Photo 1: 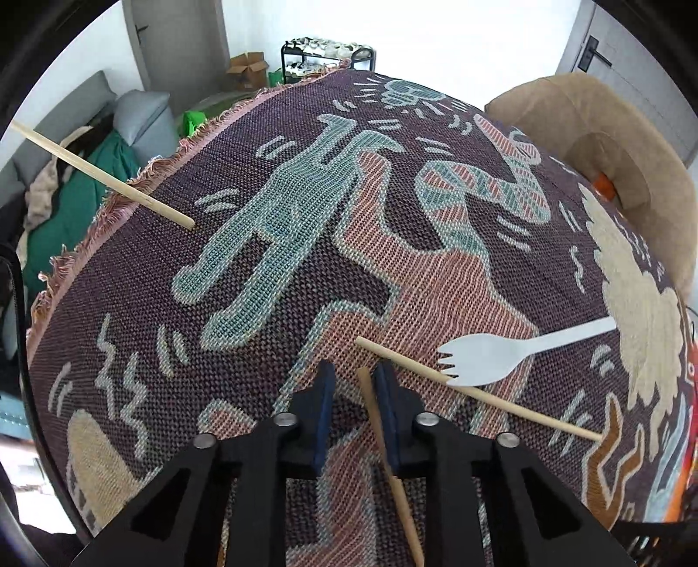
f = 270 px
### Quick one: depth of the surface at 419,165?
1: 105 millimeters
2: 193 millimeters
2

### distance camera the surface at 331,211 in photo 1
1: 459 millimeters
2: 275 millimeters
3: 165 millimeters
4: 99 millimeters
3

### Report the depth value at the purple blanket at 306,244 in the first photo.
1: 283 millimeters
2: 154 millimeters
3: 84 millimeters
2

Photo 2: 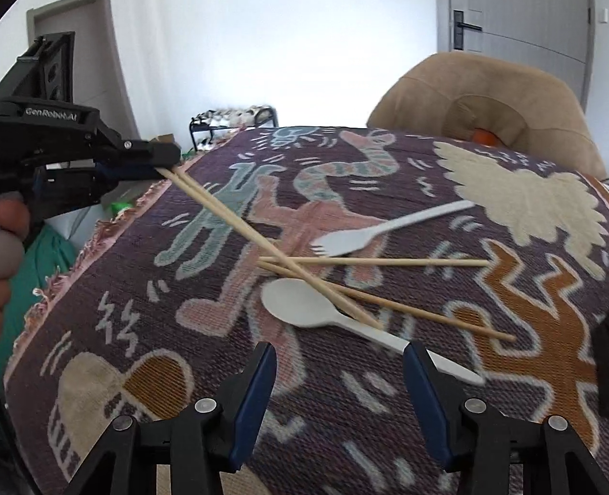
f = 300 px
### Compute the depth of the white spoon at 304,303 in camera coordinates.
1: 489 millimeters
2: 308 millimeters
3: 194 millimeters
3

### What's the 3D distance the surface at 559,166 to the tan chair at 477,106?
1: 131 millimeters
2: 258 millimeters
2

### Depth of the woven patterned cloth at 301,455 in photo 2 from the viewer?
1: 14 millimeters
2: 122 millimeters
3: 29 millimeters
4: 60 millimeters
2

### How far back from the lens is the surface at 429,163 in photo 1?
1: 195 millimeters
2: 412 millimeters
1

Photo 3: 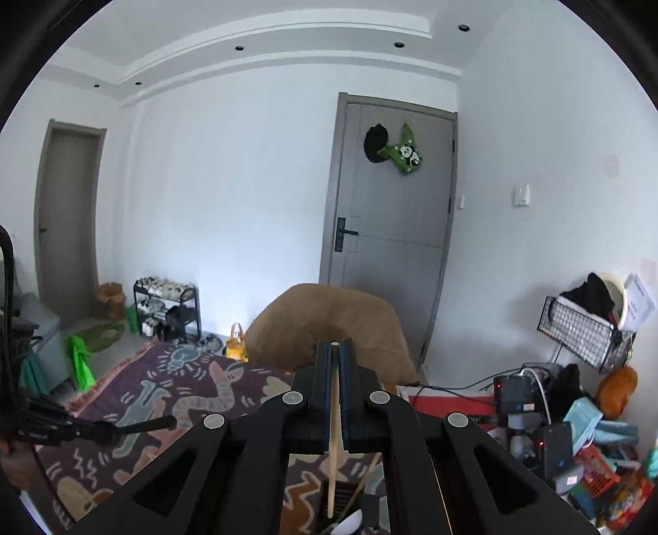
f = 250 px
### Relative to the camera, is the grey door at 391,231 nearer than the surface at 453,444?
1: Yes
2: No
2

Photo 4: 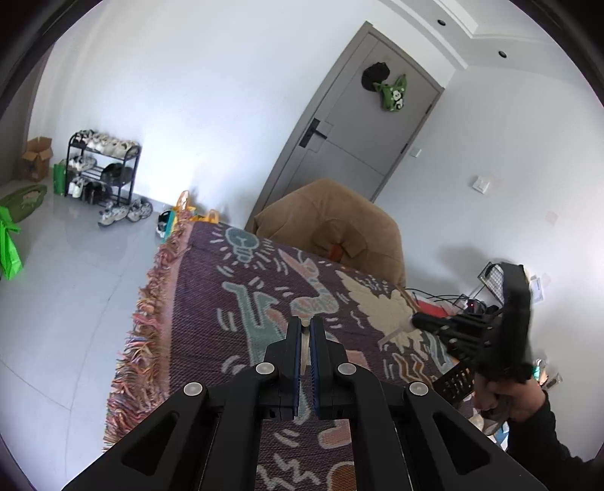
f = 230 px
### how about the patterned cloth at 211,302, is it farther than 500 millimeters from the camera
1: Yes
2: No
2

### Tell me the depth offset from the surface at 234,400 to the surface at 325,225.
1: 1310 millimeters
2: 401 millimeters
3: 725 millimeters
3

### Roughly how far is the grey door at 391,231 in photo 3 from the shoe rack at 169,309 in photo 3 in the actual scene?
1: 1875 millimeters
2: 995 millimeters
1

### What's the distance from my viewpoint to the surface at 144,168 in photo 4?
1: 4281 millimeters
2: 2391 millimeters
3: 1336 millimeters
3

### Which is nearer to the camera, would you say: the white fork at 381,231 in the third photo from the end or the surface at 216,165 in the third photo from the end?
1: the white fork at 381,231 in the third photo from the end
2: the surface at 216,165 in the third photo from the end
1

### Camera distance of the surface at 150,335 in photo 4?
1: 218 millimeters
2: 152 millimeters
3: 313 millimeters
1

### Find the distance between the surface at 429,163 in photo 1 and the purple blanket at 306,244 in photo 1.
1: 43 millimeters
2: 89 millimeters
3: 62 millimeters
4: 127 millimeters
4

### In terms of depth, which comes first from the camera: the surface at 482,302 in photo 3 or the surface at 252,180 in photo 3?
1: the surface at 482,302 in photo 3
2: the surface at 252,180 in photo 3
1

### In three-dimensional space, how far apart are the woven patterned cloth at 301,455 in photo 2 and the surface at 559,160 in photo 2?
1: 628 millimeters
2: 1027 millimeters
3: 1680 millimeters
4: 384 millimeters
1

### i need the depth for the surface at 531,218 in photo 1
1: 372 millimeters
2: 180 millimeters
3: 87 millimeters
2

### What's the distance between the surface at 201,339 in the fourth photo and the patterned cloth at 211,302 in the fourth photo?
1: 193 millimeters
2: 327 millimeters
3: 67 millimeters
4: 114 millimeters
3

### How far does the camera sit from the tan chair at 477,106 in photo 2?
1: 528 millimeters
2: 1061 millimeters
1

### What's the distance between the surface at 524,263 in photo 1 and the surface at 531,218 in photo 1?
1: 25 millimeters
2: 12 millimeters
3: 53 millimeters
3

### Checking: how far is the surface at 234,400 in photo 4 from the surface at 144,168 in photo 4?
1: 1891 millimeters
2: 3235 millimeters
1

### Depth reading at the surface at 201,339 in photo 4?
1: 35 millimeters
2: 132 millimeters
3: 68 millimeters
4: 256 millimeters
4

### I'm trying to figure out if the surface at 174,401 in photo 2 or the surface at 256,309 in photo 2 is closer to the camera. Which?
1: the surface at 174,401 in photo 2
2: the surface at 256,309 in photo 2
1

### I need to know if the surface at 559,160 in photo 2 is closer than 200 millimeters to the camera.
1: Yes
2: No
2

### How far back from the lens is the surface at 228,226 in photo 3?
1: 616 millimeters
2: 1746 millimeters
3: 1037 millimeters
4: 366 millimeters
2

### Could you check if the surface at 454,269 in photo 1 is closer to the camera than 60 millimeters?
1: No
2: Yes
1

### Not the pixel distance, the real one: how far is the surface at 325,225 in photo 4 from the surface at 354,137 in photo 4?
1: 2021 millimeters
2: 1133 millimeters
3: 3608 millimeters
2

